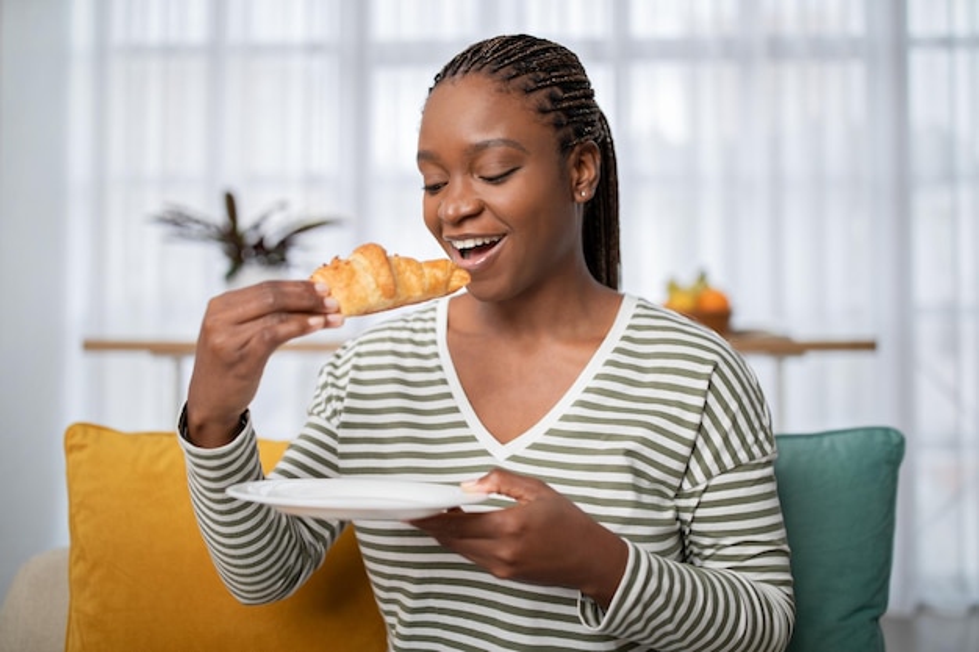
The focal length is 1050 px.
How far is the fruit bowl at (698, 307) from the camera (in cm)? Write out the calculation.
Edges: (667, 283), (731, 315)
Actual size ≈ 23.9 cm
Apparent size = √((731 − 667)² + (315 − 283)²) = 72 px
Depth = focal length × actual size ÷ apparent size = 1050 × 23.9 ÷ 72 = 348.5 cm
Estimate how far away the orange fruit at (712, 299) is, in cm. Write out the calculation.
Edges: (697, 301), (730, 301)
Actual size ≈ 10.7 cm
Apparent size = 730 − 697 = 33 px
Depth = focal length × actual size ÷ apparent size = 1050 × 10.7 ÷ 33 = 340.5 cm
